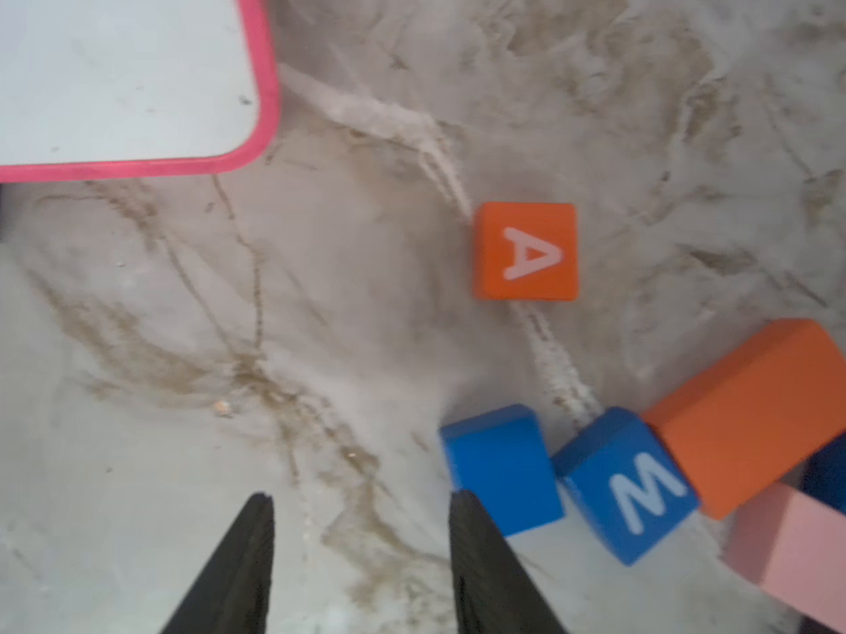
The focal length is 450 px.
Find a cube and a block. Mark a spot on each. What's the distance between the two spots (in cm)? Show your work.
Cube: at (630, 490), depth ~ 13.4 cm
Block: at (783, 394), depth ~ 13.7 cm
Gap across the image ~ 5.4 cm
Depth gap = 13.7 - 13.4 = 0.3 cm
Total distance = sqrt(gap across the image**2 + depth gap**2) = sqrt(5.4**2 + 0.3**2) = 5.4 cm
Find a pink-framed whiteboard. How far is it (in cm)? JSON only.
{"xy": [172, 58], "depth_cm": 11.4}
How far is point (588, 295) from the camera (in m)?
0.16
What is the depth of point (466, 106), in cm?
16.4
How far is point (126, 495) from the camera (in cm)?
15.0
